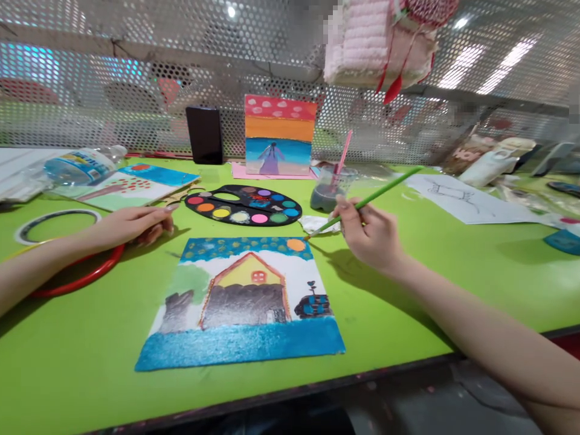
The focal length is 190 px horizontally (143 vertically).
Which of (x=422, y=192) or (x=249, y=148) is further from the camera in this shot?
(x=422, y=192)

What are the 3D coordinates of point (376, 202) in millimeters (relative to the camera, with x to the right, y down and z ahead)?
(204, -47, 468)

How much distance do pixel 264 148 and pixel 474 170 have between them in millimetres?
654

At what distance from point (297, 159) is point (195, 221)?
0.339 metres

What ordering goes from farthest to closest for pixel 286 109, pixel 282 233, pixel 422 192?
pixel 422 192
pixel 286 109
pixel 282 233

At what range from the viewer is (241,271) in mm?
239

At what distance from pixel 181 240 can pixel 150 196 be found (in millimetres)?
149

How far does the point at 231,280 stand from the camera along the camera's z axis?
22.5 cm

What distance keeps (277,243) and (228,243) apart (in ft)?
0.235

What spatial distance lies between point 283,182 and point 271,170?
6.1cm

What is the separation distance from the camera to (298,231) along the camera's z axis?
0.324 metres

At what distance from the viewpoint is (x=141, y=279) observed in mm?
209

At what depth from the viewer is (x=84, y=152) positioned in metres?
0.334

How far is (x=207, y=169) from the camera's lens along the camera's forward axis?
482 millimetres

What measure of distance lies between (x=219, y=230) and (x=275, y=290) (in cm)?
14.7

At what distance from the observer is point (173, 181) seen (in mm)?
380

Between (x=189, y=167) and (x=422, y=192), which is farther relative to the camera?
(x=422, y=192)

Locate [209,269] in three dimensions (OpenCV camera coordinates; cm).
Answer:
(-10.1, 8.6, 23.3)

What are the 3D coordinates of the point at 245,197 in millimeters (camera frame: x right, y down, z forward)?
(-92, -55, 386)

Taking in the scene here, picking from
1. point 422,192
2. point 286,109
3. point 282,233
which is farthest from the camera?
point 422,192

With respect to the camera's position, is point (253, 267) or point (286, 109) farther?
point (286, 109)

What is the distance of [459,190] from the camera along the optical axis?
1.899 feet

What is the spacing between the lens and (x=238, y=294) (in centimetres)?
21.4
